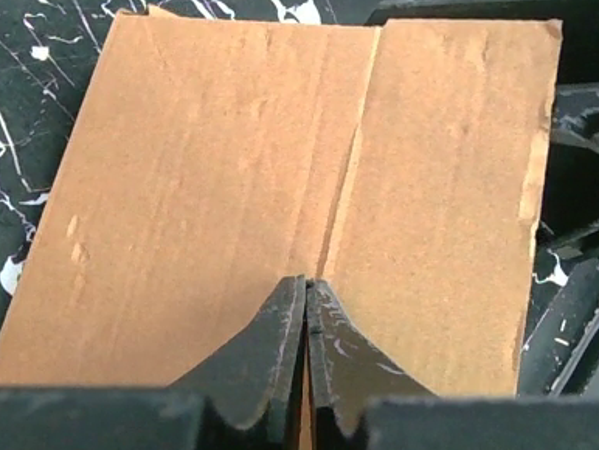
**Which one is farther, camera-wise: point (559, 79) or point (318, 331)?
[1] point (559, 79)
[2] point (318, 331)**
1

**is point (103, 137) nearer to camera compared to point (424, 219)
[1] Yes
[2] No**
2

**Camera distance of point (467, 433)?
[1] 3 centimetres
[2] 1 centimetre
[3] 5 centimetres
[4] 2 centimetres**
1

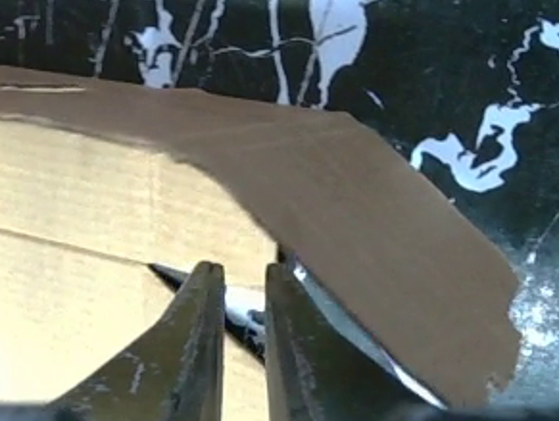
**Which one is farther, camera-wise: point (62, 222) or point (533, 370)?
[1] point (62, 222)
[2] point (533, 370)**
1

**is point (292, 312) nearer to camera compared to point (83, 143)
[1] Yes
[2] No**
1

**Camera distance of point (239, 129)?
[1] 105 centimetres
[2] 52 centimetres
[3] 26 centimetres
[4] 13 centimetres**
4

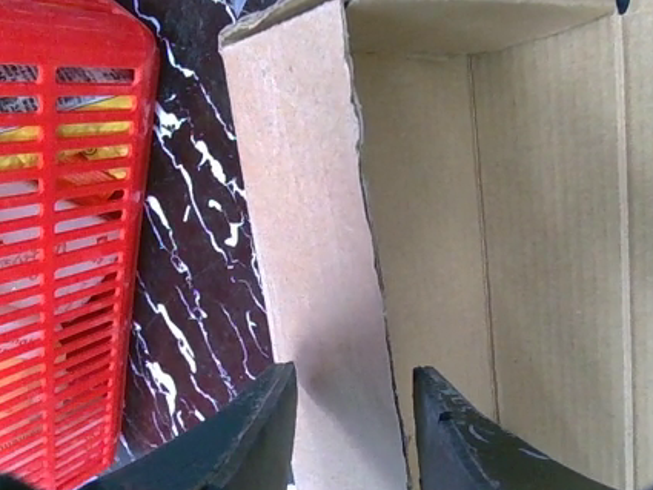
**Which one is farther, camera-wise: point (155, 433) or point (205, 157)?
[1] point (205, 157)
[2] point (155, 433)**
2

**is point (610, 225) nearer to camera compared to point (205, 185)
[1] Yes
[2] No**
1

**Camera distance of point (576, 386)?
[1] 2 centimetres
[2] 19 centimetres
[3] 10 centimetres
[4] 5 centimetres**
2

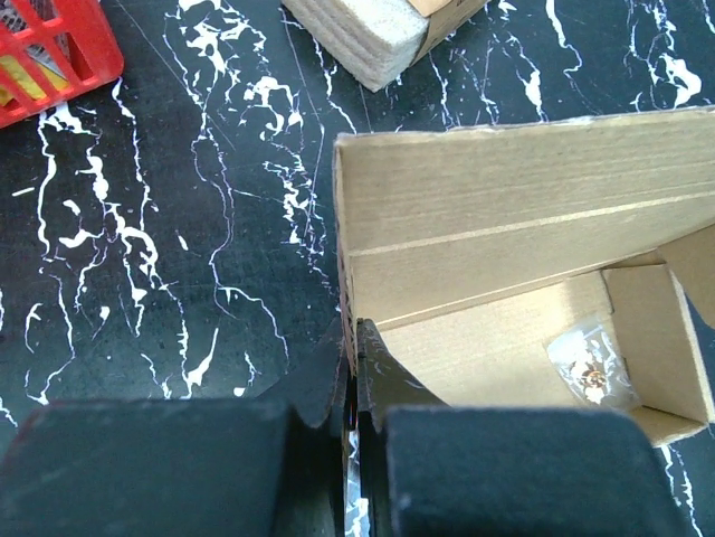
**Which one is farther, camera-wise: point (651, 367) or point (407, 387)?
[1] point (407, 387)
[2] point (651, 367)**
2

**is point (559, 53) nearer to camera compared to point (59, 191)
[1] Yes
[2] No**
2

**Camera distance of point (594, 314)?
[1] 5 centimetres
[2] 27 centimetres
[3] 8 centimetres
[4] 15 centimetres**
2

